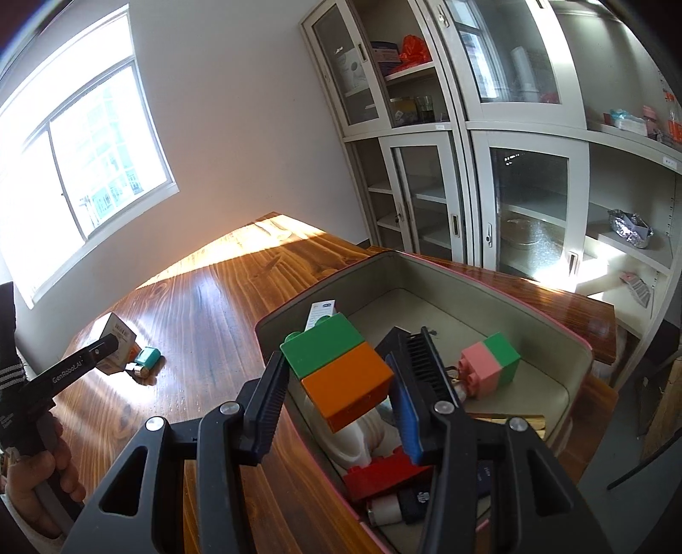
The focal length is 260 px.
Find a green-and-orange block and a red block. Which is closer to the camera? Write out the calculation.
Green-and-orange block: pixel (342, 373), depth ≈ 9.6 cm
Red block: pixel (384, 474), depth ≈ 12.4 cm
Comparison: 9.6 < 12.4
Closer to the camera: green-and-orange block
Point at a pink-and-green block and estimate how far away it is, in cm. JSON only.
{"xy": [489, 364], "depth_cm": 16.2}
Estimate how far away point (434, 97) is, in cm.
89.4
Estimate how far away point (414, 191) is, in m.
1.198
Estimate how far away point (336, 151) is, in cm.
140.2
